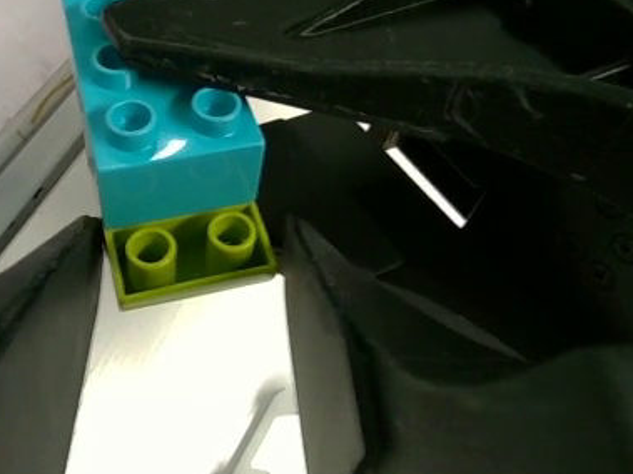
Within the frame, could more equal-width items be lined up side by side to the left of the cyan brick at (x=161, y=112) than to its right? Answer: No.
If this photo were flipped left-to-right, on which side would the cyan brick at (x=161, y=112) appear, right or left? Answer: Right.
